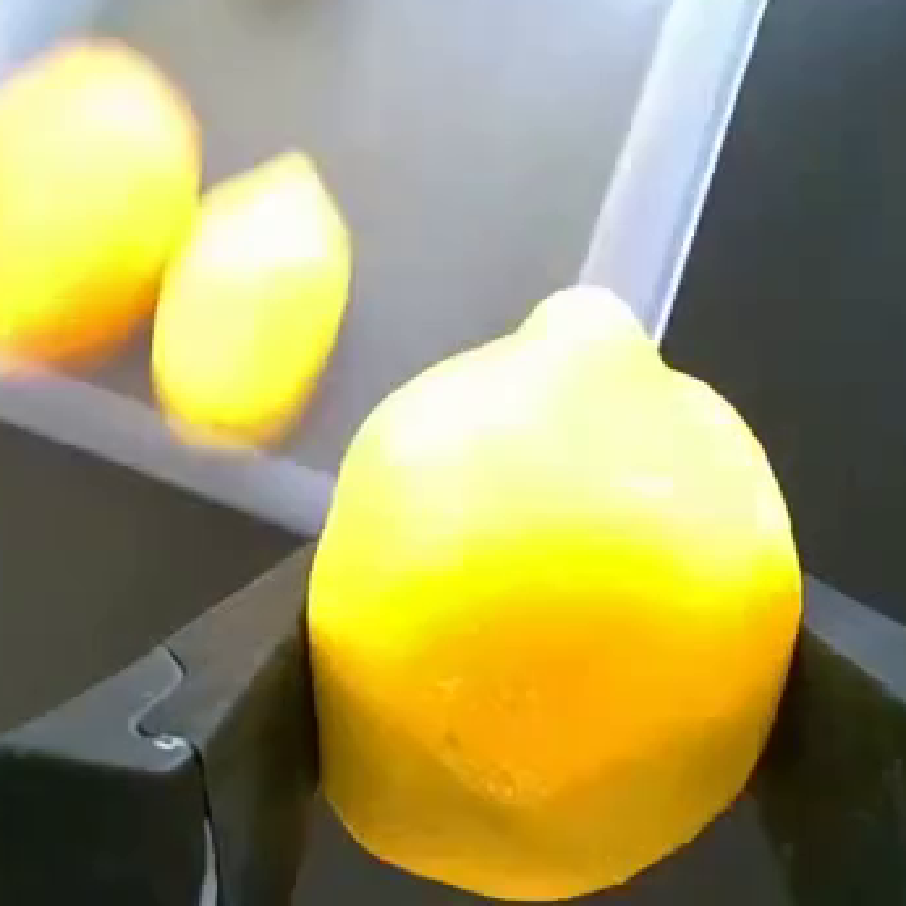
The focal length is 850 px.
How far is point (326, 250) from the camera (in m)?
0.21
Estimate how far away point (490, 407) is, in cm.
8.3
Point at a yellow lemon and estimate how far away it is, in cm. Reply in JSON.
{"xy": [551, 629], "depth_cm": 7.6}
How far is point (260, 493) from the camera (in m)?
0.25
